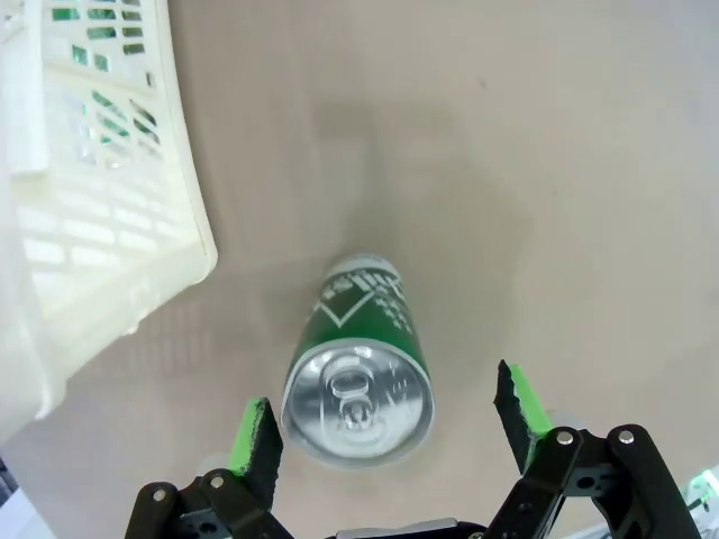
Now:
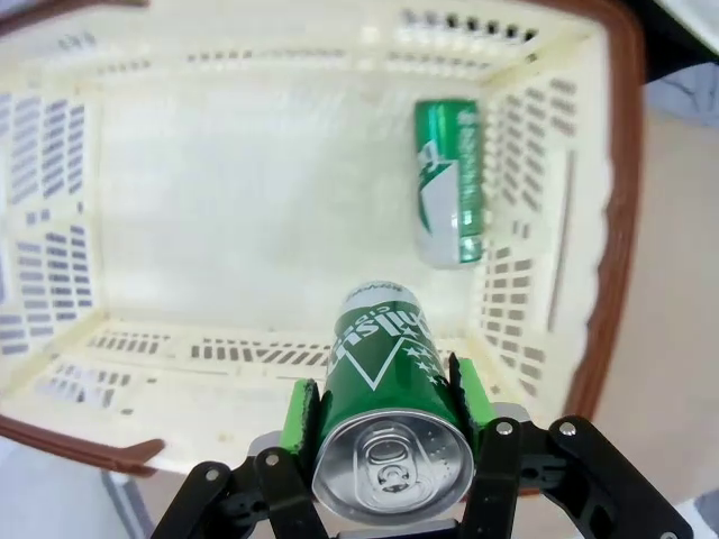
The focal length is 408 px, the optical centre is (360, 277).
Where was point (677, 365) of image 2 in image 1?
[655, 229]
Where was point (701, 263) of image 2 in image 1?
[620, 45]
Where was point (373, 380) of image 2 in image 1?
moved
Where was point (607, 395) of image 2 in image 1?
[526, 307]
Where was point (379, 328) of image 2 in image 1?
moved
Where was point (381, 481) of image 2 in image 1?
moved
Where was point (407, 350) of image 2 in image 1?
moved
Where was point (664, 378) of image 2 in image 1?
[637, 257]
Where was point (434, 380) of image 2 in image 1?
on the gripper
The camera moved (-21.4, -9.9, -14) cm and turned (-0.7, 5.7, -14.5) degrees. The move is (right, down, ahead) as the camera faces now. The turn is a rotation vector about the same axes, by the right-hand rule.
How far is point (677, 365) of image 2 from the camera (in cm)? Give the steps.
In image 1: (655, 229)
Lens distortion: too large to triangulate
Depth by eye ≈ 40.0 cm
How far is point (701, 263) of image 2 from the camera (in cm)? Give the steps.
In image 1: (620, 45)
Lens distortion: too large to triangulate
Depth by eye ≈ 36.5 cm
